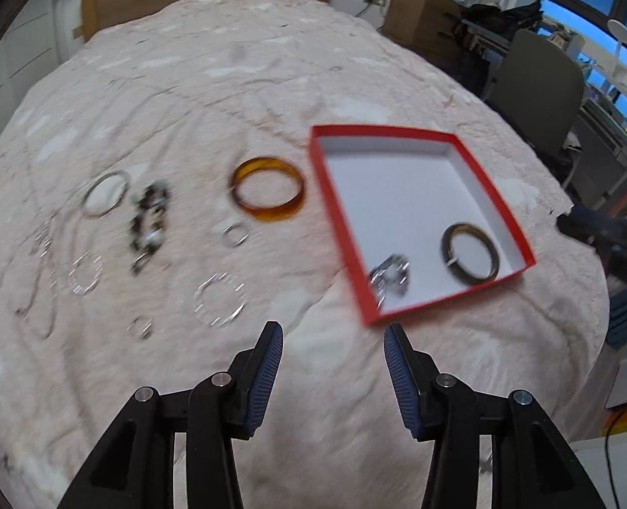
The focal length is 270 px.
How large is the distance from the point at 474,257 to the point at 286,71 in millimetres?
465

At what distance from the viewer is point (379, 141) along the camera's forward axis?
11.43 inches

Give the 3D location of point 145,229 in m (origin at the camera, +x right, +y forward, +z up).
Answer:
(-0.154, 0.211, 0.023)

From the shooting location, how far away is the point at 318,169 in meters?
0.25

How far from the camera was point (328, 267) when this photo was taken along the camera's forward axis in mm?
219

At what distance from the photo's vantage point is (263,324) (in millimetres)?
187

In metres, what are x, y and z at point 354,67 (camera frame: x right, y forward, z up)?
(0.087, 0.503, 0.433)

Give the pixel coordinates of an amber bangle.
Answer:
[266,197]

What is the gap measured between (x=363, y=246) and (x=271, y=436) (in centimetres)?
17.3

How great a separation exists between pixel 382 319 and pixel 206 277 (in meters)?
0.14

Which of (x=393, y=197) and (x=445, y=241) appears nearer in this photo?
(x=445, y=241)

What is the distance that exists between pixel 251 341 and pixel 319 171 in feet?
0.53

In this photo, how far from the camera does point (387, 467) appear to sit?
13.7 centimetres

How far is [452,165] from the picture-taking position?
12.40 inches

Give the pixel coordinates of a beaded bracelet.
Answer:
(149, 221)

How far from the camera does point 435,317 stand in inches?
7.86

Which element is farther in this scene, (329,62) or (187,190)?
(329,62)

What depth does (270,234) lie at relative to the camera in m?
0.23

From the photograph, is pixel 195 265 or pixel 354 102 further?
pixel 354 102
